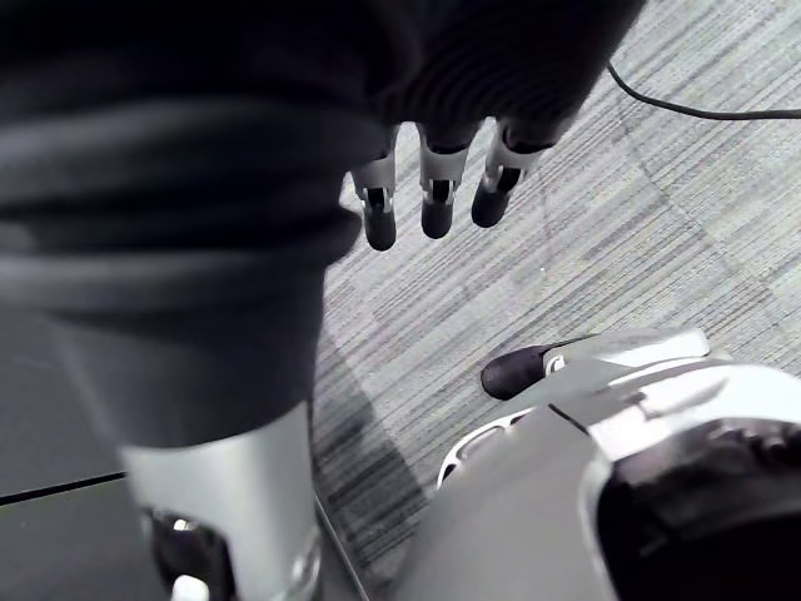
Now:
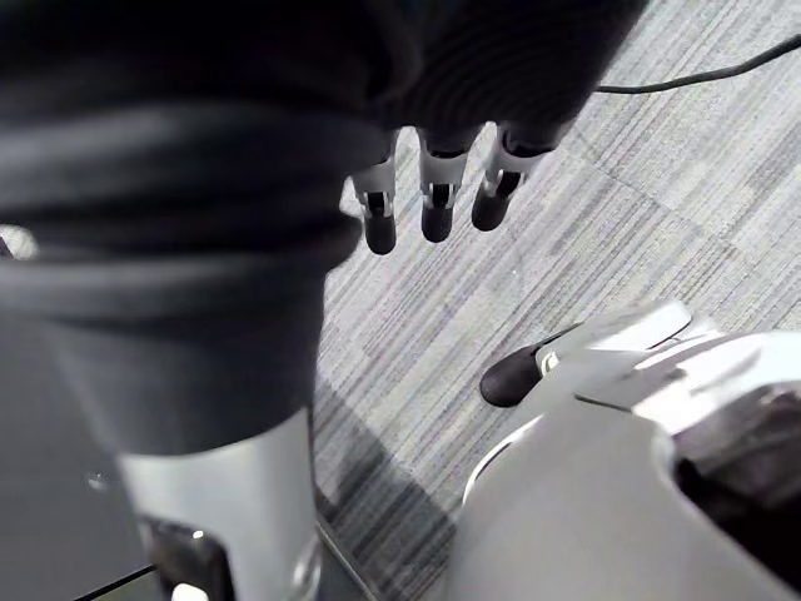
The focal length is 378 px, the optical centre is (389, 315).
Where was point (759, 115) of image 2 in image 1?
out of view
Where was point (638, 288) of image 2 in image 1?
[663, 312]
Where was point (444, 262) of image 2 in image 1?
[474, 244]
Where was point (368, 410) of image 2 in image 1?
[366, 373]
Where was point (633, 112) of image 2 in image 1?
[704, 132]
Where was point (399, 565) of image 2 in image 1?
[366, 523]
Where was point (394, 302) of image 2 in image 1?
[415, 274]
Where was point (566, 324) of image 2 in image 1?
[581, 333]
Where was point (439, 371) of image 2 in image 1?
[444, 351]
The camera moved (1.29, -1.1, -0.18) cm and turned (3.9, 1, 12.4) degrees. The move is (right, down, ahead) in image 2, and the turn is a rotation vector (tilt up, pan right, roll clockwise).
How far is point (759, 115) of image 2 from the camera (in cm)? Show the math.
Match in image 1: out of view, so can't triangulate
Estimated depth ≈ 51.1 cm
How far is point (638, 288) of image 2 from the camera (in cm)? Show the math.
Match in image 1: (663, 312)
Lens distortion: small
With the camera's turn undone = (663, 312) rotated by (-3.9, -1, -12.4) degrees = (648, 280)
Shift in x = 648 - 638 = 10 px
Pixels from centre = 648 - 389 = 259 px
Depth = (focal length * move right - pixels from centre * move ahead) / shift = (378 * 1.29 - 259 * (-0.18)) / 10 = (487.62 - (-46.62)) / 10 = 534.24 / 10 = 53.4 cm
